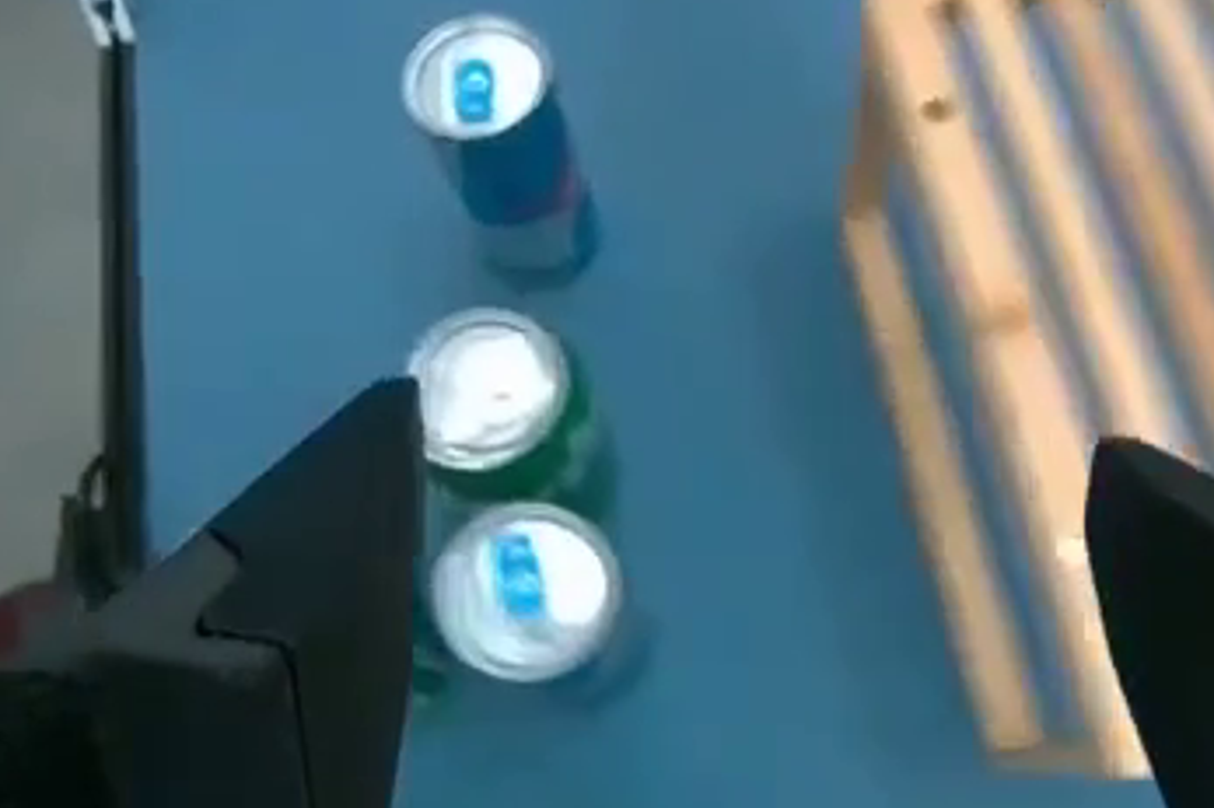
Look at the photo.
- required jaw opening for the silver-and-blue can at x=477, y=68: 4.5 centimeters
